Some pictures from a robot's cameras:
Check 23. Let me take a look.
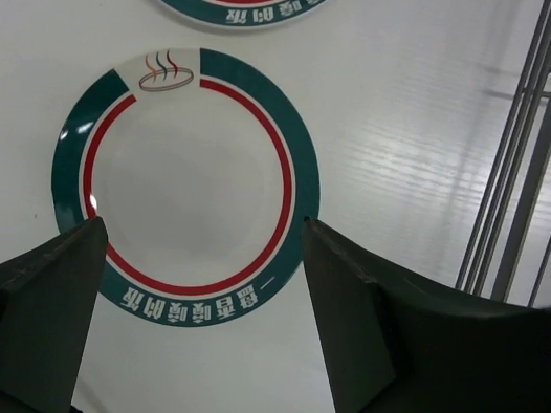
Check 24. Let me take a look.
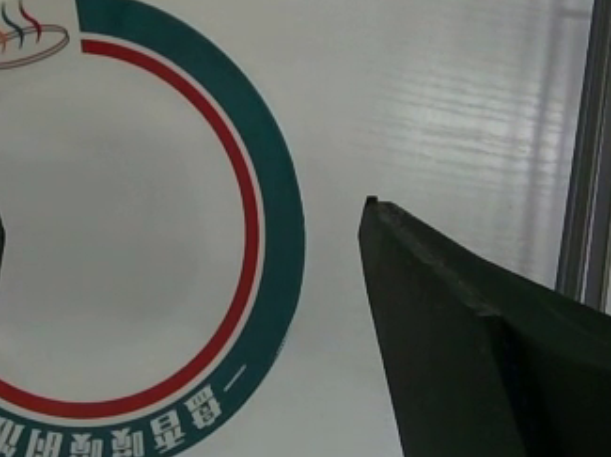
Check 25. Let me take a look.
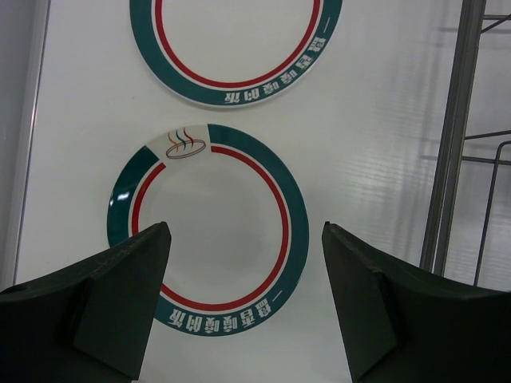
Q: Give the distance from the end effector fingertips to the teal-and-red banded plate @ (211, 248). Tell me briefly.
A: The gap is 6.7 inches.
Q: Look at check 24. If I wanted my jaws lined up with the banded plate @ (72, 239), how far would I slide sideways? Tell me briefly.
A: It comes to 2.1 inches to the left.
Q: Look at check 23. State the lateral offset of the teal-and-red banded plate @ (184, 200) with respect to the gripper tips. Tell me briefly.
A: That's 0.7 inches to the left.
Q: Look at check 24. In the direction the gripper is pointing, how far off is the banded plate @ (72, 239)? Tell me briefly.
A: Approx. 3.4 inches.
